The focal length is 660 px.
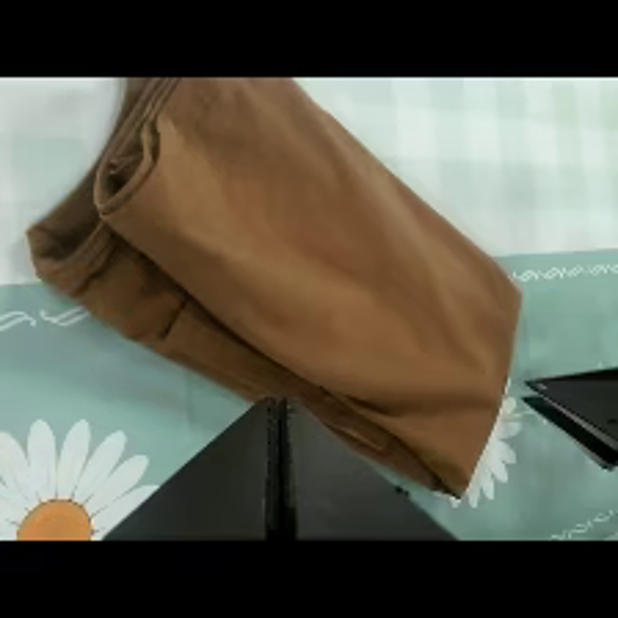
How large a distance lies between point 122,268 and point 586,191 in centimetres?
44.0

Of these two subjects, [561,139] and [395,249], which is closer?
[395,249]

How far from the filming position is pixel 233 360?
388 mm

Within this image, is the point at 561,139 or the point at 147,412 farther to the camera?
the point at 561,139

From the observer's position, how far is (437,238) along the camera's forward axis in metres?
0.465

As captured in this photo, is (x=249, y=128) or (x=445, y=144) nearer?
(x=249, y=128)

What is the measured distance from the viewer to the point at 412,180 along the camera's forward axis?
48.2 centimetres

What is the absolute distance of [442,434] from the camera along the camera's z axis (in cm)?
44.8

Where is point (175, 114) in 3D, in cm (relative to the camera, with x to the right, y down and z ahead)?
(-6.0, -11.0, 35.4)

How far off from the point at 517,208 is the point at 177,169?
1.051 feet

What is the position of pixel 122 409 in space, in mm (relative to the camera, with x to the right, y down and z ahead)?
(-89, 48, 356)

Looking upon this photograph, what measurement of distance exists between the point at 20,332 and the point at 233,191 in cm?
13.2

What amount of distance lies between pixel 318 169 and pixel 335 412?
0.152m

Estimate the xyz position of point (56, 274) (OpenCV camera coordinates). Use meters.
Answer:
(-0.118, -0.023, 0.338)

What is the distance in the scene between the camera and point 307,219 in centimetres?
38.8

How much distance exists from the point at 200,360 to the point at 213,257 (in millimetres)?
67

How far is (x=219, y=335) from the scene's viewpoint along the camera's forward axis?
1.258 feet

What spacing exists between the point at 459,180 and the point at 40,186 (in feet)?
1.019

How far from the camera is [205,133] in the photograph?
35.7 centimetres

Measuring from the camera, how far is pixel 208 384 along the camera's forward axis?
384 mm

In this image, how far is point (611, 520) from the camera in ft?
1.916
